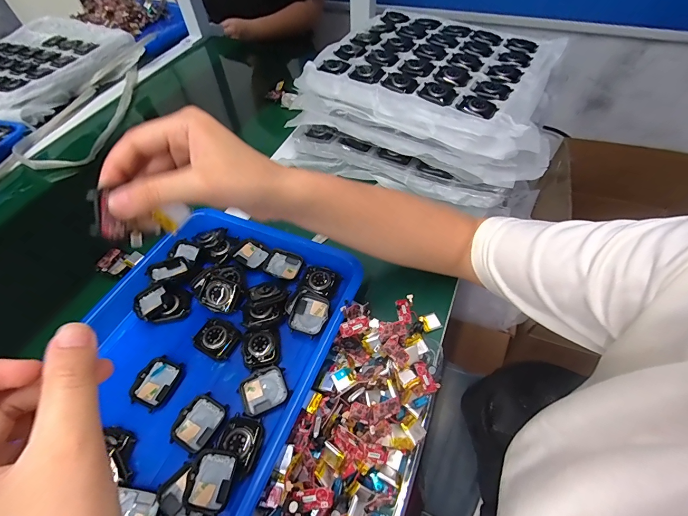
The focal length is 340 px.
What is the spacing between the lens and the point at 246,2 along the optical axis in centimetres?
116.8

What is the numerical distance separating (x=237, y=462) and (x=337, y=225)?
21.4 centimetres

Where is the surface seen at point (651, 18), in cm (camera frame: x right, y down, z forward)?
(62.6, -48.7, 69.3)

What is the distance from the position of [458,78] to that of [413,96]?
66mm

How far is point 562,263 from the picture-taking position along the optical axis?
252mm

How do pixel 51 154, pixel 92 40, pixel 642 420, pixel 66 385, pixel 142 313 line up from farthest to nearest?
pixel 92 40
pixel 51 154
pixel 142 313
pixel 642 420
pixel 66 385

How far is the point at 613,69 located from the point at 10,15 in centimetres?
218.3

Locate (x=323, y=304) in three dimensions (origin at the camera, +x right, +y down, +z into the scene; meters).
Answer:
(-0.022, 0.049, 0.362)

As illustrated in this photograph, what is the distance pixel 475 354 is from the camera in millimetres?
797

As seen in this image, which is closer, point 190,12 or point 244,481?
point 244,481

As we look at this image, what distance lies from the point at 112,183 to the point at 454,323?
2.471 ft

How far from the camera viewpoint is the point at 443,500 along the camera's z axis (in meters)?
0.447

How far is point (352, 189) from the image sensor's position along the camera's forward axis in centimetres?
28.3

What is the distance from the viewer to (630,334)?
0.227 m

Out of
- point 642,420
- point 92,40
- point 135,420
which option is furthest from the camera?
point 92,40

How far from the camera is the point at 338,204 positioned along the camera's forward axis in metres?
0.281

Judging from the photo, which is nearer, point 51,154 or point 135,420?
point 135,420

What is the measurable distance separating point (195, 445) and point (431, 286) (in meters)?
0.278

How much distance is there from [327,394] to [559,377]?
29.5 centimetres

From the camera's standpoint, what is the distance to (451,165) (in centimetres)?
44.2

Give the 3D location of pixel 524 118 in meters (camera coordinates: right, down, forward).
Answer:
(0.219, -0.168, 0.413)

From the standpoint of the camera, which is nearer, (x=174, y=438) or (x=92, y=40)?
(x=174, y=438)

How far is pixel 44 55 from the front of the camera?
0.692 metres
